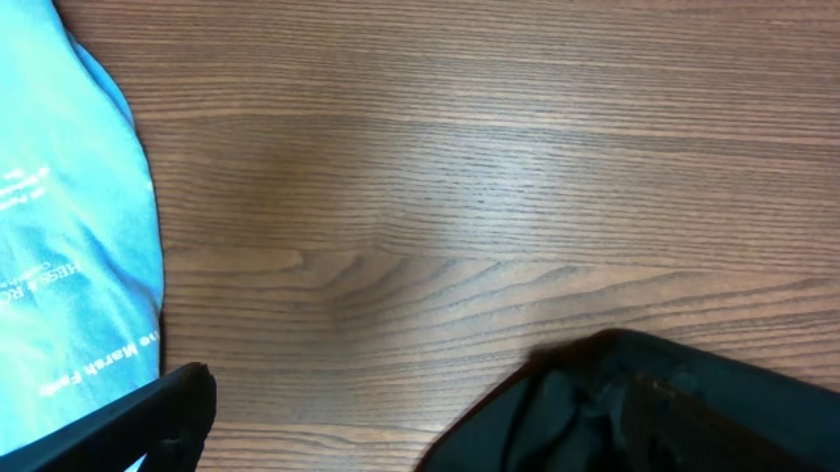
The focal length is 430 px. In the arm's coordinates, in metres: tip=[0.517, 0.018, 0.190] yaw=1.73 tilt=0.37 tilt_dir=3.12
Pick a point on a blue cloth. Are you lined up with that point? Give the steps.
Blue cloth: pixel (80, 241)
Going straight down, the gripper lands at: (400, 261)
Offset right in the image ≈ -0.199 m
Offset up in the image ≈ 0.015 m
Image right, in the arm's axes = (cos(yaw), sin(yaw)) = (cos(1.73), sin(1.73)) = (-0.159, 0.987)
Image up, in the arm's axes = (-sin(yaw), cos(yaw)) = (-0.987, -0.159)
Move = offset right * image right + offset up * image up = -0.199 * (-0.159, 0.987) + 0.015 * (-0.987, -0.159) = (0.017, -0.199) m
Goal = tip + move = (0.517, 0.018) + (0.017, -0.199) = (0.534, -0.181) m
Length of the move = sqrt(0.017^2 + (-0.199)^2) = 0.200 m
Lined up (within 0.02 m)? 0.200 >= 0.02, so no
